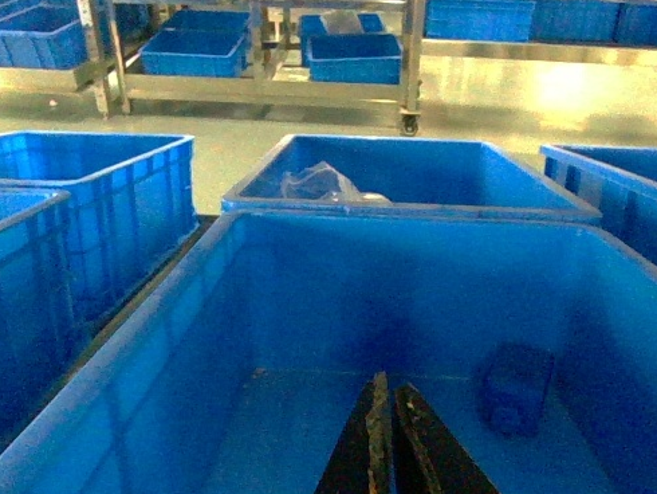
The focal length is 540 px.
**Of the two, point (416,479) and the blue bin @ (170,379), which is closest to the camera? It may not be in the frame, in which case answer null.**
point (416,479)

